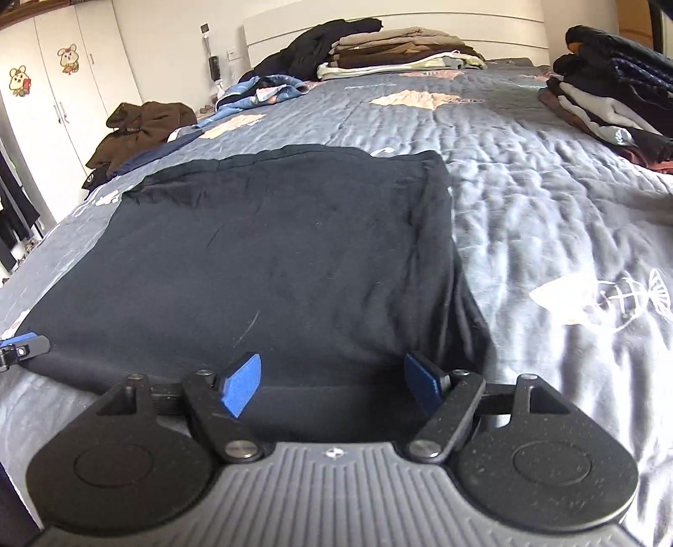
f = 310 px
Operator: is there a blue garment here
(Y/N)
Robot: Y.
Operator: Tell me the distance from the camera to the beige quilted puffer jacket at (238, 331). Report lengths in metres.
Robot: I can't find the beige quilted puffer jacket in this picture.
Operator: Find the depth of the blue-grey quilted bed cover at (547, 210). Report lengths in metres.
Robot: 0.243 meters.
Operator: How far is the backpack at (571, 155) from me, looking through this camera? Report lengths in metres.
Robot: I don't see a backpack.
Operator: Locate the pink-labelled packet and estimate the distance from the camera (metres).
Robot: The camera can't see the pink-labelled packet from here.
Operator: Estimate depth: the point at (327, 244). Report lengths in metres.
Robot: 0.242 meters.
